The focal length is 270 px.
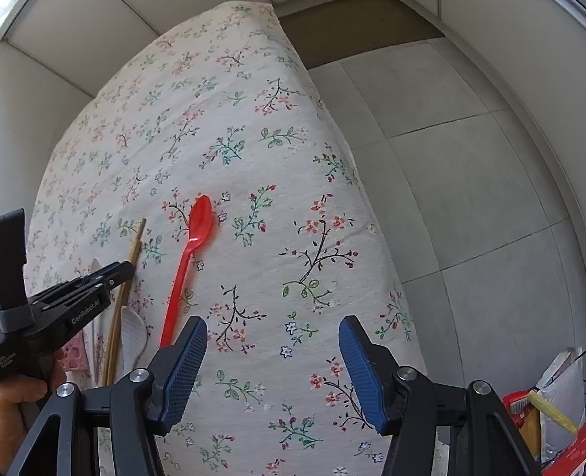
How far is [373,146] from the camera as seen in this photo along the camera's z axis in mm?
551

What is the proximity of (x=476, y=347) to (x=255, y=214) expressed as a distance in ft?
1.549

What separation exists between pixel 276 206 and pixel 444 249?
39.0 centimetres

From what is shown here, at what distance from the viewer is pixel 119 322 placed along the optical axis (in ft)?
0.811

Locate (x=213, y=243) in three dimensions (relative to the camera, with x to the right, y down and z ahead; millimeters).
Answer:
(-69, 5, 228)

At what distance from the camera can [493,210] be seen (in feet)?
1.434

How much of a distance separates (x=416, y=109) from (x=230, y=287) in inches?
23.10

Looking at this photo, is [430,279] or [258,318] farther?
[430,279]

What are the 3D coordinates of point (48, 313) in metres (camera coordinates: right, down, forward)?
(-0.182, 0.054, 0.133)

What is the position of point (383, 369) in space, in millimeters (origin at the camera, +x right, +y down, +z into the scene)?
(31, 43, 78)

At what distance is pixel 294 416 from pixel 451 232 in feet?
1.455

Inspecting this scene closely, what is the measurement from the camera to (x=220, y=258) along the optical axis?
0.223m

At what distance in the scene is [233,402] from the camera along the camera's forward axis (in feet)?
0.621

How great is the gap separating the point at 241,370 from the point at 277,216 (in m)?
0.127

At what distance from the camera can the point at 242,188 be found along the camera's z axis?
0.231m

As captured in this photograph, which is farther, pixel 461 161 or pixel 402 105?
pixel 402 105

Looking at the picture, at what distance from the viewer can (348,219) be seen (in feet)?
0.656

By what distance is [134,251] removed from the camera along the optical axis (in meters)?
0.257

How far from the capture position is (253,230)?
21.8cm

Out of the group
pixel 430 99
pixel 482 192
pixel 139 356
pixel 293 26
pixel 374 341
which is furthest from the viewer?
pixel 293 26

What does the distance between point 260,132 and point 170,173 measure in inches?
4.34

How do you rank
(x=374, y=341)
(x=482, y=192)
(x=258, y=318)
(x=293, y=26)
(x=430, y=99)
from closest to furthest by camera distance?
(x=374, y=341), (x=258, y=318), (x=482, y=192), (x=430, y=99), (x=293, y=26)

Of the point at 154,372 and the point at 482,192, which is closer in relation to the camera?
the point at 154,372
